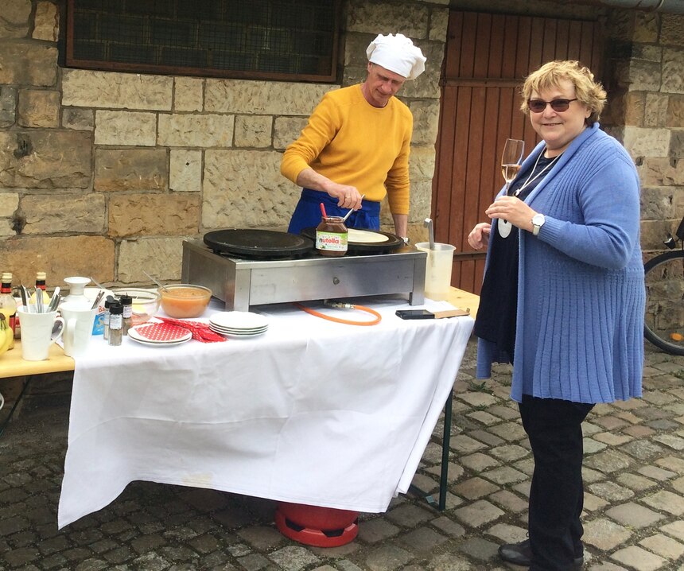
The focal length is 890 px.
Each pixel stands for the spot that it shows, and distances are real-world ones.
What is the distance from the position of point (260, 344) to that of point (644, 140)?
4.61 m

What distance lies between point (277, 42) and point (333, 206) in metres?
1.33

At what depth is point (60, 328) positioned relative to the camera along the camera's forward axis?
292 centimetres

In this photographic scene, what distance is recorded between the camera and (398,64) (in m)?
4.02

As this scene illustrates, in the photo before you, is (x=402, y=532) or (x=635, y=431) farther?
(x=635, y=431)

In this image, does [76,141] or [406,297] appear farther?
[76,141]

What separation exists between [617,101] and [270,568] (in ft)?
15.4

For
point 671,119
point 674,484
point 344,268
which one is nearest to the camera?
point 344,268

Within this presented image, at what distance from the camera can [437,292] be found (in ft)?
12.6

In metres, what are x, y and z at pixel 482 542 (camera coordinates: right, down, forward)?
(0.57, 1.05, 3.65)

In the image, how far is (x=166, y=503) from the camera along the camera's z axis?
12.6ft

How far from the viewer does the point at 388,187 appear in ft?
15.3

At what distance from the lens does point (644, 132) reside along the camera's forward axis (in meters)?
6.69

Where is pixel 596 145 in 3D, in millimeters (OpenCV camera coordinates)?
(841, -462, 2961)

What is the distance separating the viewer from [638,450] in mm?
4770

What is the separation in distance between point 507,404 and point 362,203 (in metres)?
1.73

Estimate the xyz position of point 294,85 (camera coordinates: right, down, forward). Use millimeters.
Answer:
(-270, -1141, 5102)

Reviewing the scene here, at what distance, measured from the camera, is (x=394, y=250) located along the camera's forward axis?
3.58 metres

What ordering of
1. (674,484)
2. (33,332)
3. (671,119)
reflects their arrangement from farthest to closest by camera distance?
(671,119), (674,484), (33,332)

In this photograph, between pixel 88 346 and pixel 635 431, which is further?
pixel 635 431

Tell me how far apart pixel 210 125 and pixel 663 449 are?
3.02 metres

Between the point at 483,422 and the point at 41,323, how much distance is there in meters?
2.91

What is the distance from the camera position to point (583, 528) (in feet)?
12.2
